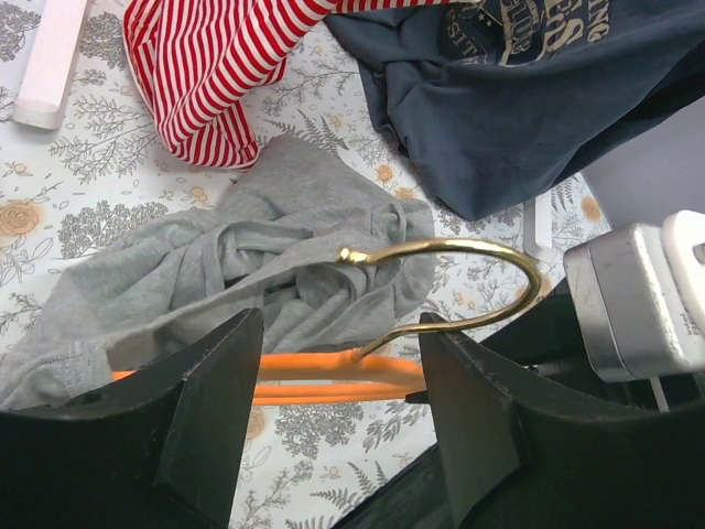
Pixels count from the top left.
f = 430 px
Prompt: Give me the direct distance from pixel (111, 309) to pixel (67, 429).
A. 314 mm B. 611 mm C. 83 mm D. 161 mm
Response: A.

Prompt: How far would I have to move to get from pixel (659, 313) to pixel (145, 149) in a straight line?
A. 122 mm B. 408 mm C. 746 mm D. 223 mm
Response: B.

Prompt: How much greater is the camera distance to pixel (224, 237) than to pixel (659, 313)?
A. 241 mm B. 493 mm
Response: A.

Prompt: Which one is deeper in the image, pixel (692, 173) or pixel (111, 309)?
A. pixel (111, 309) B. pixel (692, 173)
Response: B.

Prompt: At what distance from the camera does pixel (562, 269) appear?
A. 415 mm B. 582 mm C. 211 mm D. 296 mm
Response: B.

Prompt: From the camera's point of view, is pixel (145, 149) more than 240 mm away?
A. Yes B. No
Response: A.

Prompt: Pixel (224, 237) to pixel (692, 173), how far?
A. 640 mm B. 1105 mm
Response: A.

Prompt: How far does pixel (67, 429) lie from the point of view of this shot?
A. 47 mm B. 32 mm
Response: A.

